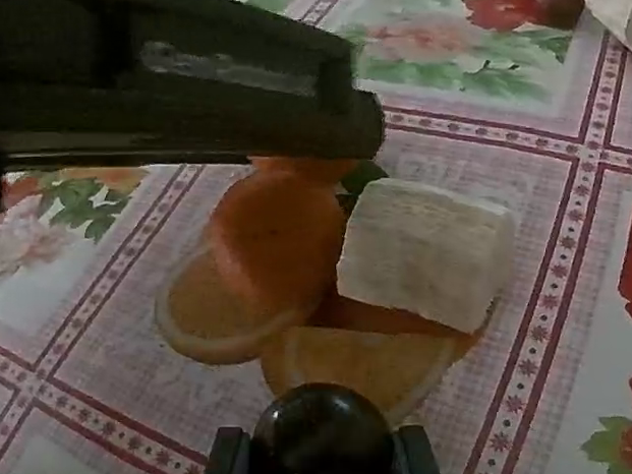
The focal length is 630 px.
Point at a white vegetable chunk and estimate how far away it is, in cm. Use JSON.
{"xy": [427, 251], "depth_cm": 13.2}
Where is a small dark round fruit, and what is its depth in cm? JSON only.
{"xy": [320, 443], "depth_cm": 11.2}
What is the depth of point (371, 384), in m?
0.142
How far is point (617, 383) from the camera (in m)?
0.125
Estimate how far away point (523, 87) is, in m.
0.188
